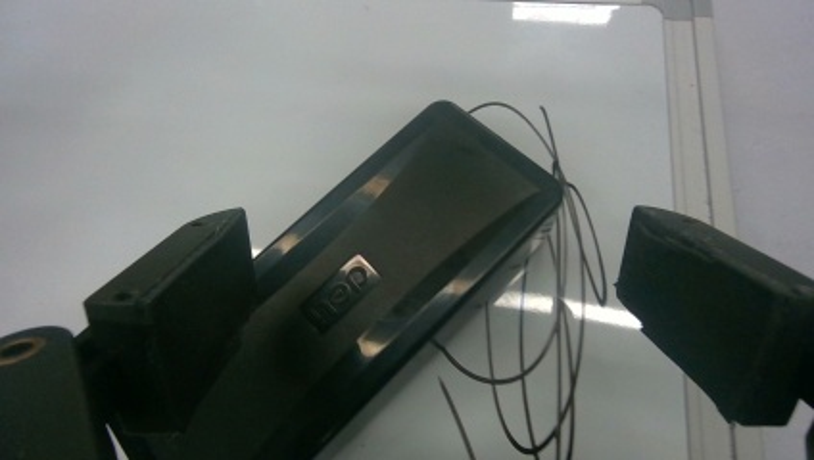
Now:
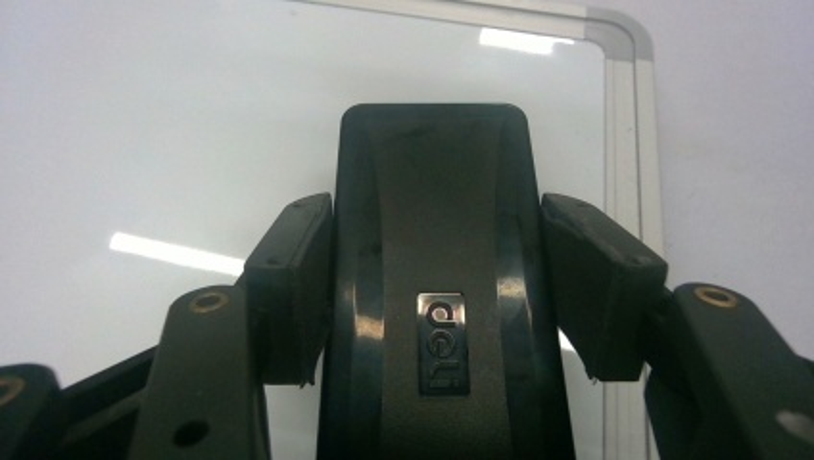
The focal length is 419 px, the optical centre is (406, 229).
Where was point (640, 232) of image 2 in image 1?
[708, 180]
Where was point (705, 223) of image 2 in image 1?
[772, 168]
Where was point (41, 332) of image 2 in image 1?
hidden
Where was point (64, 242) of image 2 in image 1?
hidden
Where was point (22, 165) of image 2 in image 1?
[155, 161]
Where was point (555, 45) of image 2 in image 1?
[612, 11]
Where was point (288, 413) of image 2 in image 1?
hidden
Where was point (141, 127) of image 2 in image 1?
[246, 120]
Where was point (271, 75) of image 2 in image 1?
[352, 65]
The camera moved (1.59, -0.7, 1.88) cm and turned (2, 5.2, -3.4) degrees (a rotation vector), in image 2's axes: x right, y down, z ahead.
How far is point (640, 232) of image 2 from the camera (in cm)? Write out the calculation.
In image 1: (708, 180)
Lens distortion: small
Without the rotation = (708, 180) rotated by (-2, -5.2, 3.4) degrees = (655, 213)
Shift in y = 213 - 232 = -19 px
Pixels from centre = 213 - 229 = -16 px
Depth = (focal length · move down - pixels from centre · move ahead) / shift = (419 · (-0.7) - (-16) · 1.88) / (-19) = (-293.3 - (-30.08)) / (-19) = -263.22 / (-19) = 13.9 cm
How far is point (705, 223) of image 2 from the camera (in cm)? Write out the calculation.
In image 1: (772, 168)
Lens distortion: small
Without the rotation = (772, 168) rotated by (-2, -5.2, 3.4) degrees = (711, 206)
Shift in y = 206 - 223 = -17 px
Pixels from centre = 206 - 229 = -23 px
Depth = (focal length · move down - pixels from centre · move ahead) / shift = (419 · (-0.7) - (-23) · 1.88) / (-17) = (-293.3 - (-43.24)) / (-17) = -250.06 / (-17) = 14.7 cm
